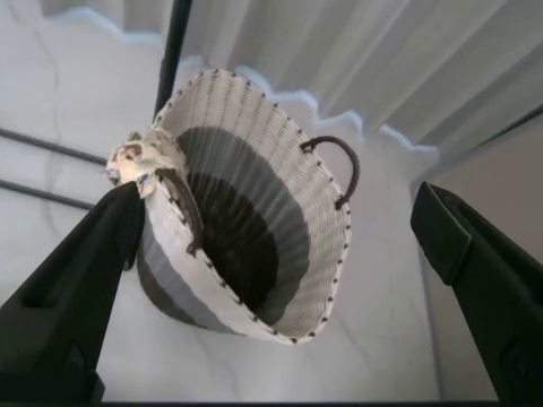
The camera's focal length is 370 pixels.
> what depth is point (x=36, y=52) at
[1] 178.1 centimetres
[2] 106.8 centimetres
[2] 106.8 centimetres
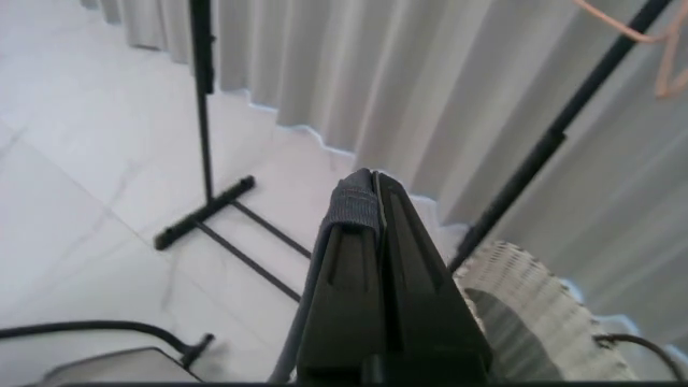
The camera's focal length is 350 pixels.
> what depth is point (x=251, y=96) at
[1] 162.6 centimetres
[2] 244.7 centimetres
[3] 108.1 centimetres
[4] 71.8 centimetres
[1] 162.6 centimetres
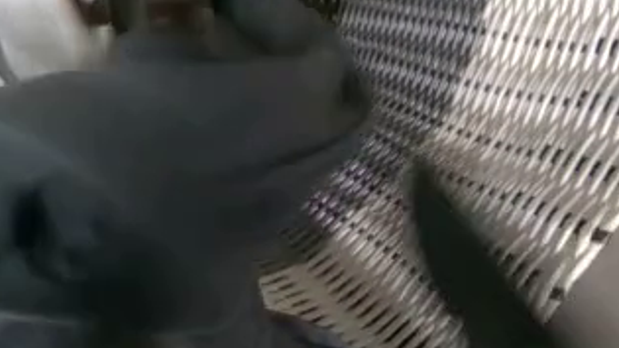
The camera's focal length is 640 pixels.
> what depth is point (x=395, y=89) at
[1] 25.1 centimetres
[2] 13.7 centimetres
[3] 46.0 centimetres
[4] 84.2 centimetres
[3] 46.0 centimetres
